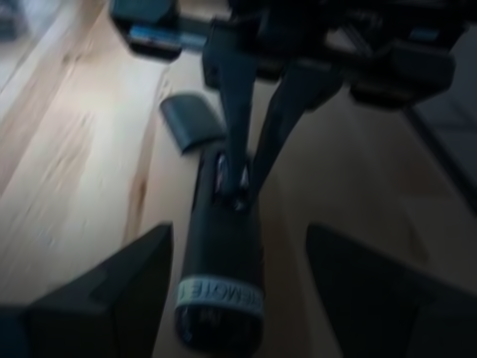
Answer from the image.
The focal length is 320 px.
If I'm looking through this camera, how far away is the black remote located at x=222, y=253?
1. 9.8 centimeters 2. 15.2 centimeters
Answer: 2. 15.2 centimeters
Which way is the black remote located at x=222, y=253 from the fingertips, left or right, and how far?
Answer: 0.4 centimeters to the left
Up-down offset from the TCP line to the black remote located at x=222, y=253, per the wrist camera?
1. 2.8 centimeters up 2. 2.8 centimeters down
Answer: 2. 2.8 centimeters down
